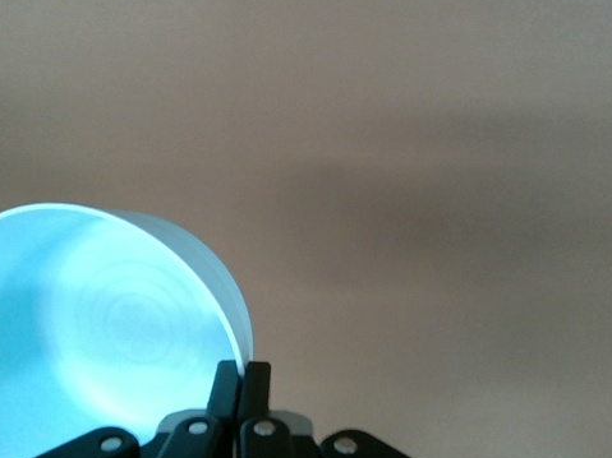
(1) How far from the camera would you say point [176, 374] is? Reply in plain English.
Solution: Somewhere near 200 millimeters.
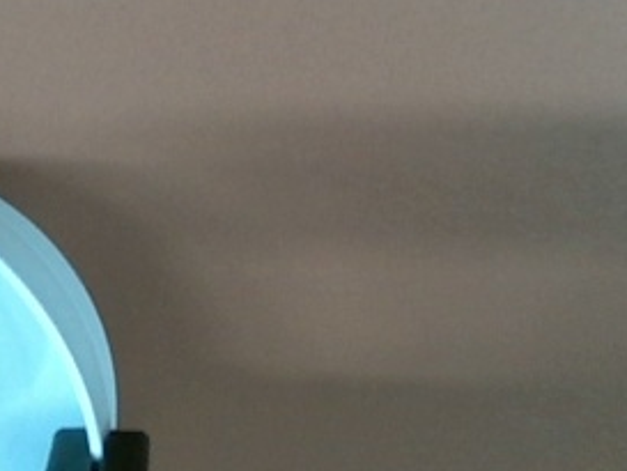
(2) How far from the camera would you say point [414, 286] is? Reply in plain English.
Solution: Somewhere near 218 millimeters.
